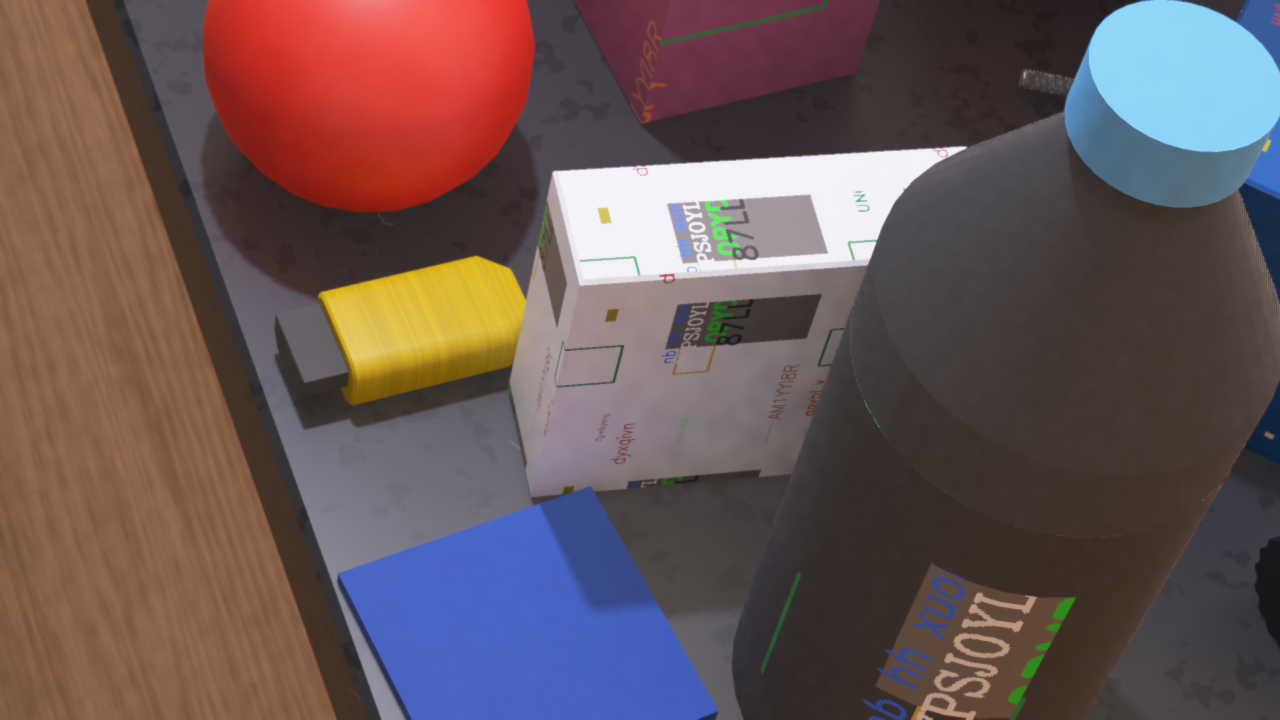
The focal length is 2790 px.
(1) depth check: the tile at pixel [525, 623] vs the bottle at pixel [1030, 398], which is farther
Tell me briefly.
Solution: The more distant is the tile.
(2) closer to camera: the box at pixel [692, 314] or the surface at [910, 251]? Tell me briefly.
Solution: The surface at [910, 251].
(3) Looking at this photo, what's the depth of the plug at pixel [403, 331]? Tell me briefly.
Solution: That's 57.6 cm.
